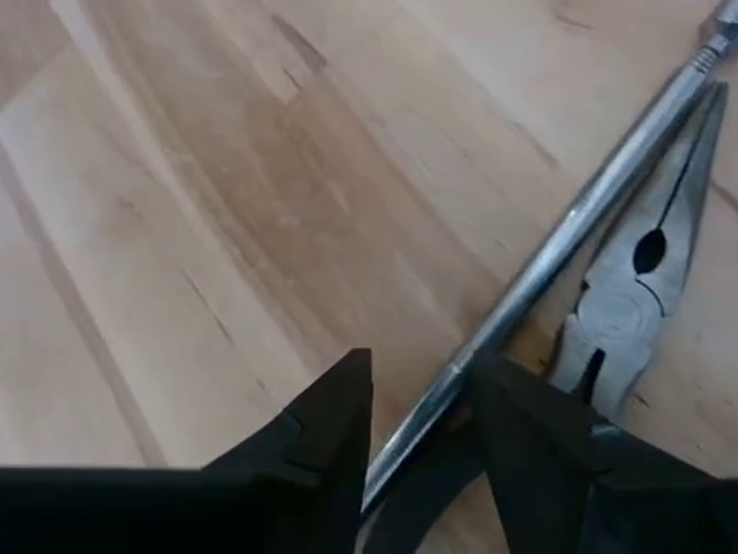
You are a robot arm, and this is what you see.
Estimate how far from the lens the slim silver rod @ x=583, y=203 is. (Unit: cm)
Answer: approx. 11.4 cm
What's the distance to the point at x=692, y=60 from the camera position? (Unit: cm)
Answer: approx. 11.3 cm
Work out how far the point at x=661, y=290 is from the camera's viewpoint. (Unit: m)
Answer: approx. 0.106 m
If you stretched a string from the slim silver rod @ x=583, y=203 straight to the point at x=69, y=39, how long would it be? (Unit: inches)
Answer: approx. 7.1 in
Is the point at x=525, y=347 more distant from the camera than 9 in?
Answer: no
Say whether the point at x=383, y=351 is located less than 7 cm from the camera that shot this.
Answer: no
